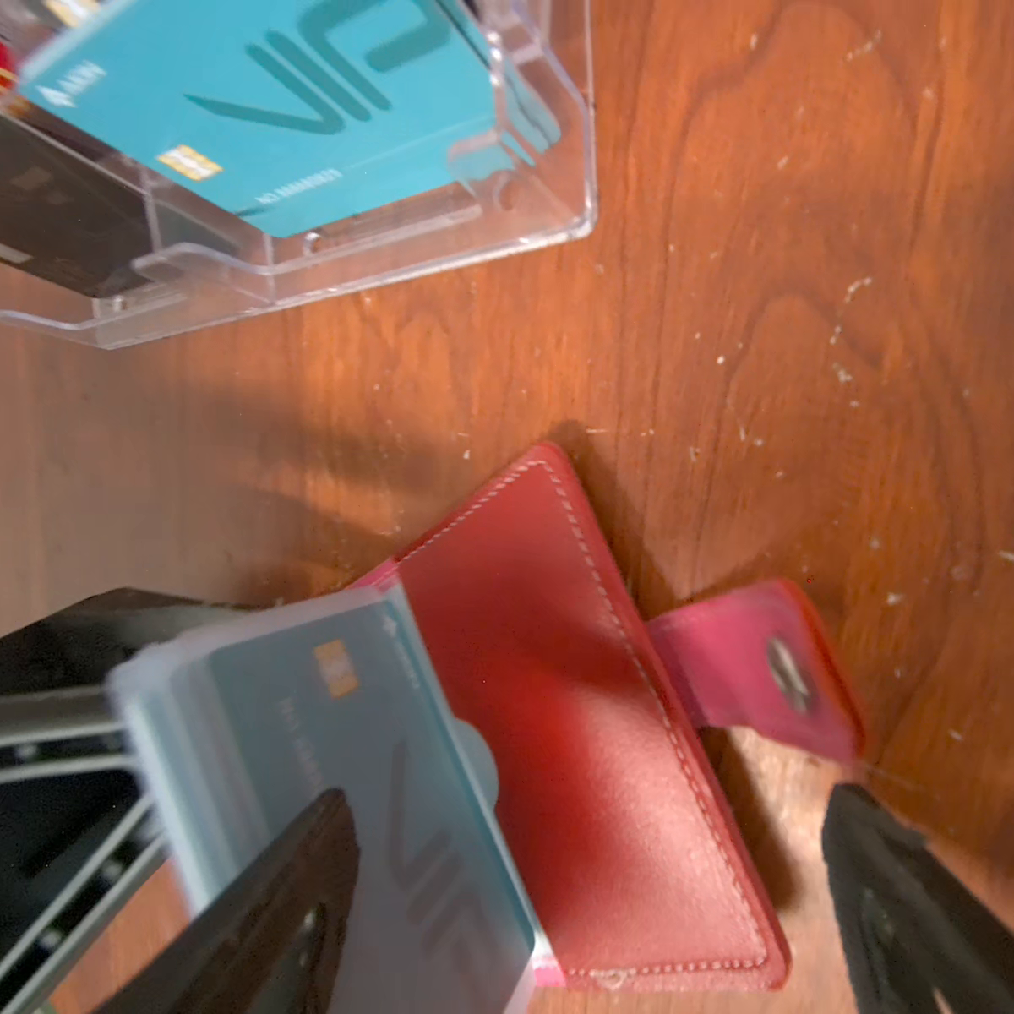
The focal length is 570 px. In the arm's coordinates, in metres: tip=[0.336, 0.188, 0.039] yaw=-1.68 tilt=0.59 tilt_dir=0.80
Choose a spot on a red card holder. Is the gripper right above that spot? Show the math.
Red card holder: at (647, 892)
Where the gripper would land: (634, 753)
Offset right in the picture ≈ 0.004 m
Offset up in the picture ≈ -0.027 m
Picture right, in the arm's axes = (cos(yaw), sin(yaw)) = (cos(-1.68), sin(-1.68)) = (-0.109, -0.994)
Picture up, in the arm's axes = (-sin(yaw), cos(yaw)) = (0.994, -0.109)
Move = offset right × picture right + offset up × picture up = 0.004 × (-0.109, -0.994) + (-0.027) × (0.994, -0.109) = (-0.027, -0.001) m
Goal = tip + move = (0.336, 0.188) + (-0.027, -0.001) = (0.309, 0.187) m
Length of the move = √((-0.027)² + (-0.001)²) = 0.027 m
Lined up (within 0.02 m)? 0.027 ≥ 0.02, so no
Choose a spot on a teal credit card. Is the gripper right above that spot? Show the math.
Teal credit card: at (303, 111)
Where the gripper would land: (634, 753)
Offset right in the picture ≈ -0.056 m
Offset up in the picture ≈ 0.115 m
Picture right, in the arm's axes = (cos(yaw), sin(yaw)) = (cos(-1.68), sin(-1.68)) = (-0.109, -0.994)
Picture up, in the arm's axes = (-sin(yaw), cos(yaw)) = (0.994, -0.109)
Move = offset right × picture right + offset up × picture up = -0.056 × (-0.109, -0.994) + 0.115 × (0.994, -0.109) = (0.120, 0.043) m
Goal = tip + move = (0.336, 0.188) + (0.120, 0.043) = (0.456, 0.231) m
Length of the move = √(0.120² + 0.043²) = 0.127 m
Lined up (within 0.02 m)? 0.127 ≥ 0.02, so no
